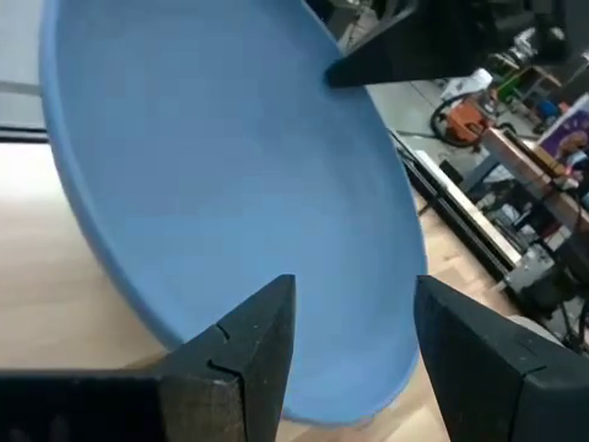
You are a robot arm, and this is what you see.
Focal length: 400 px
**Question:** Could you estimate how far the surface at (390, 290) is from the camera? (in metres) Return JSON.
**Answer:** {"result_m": 0.199}

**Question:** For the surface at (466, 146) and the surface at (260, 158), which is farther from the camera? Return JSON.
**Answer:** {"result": "surface at (466, 146)"}

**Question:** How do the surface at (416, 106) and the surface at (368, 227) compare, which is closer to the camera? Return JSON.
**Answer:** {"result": "surface at (368, 227)"}

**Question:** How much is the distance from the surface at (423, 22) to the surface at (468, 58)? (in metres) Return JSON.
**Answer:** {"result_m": 0.031}

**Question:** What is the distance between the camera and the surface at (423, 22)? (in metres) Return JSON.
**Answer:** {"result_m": 0.208}

